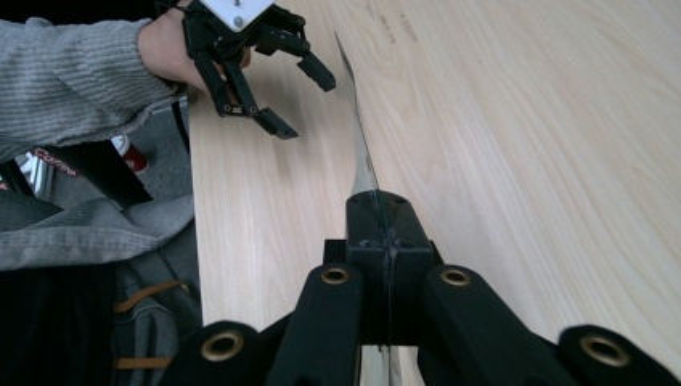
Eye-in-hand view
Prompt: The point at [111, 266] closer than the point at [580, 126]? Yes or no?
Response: No.

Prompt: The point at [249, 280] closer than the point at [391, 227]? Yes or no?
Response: No.

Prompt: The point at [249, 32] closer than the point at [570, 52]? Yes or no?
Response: Yes.

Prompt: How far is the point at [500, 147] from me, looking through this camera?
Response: 34.4 cm.

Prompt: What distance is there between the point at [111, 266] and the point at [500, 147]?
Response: 45.7 cm.

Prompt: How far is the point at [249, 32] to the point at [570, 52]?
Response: 34.0 cm.

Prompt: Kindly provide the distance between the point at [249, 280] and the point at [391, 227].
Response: 26.9 cm.

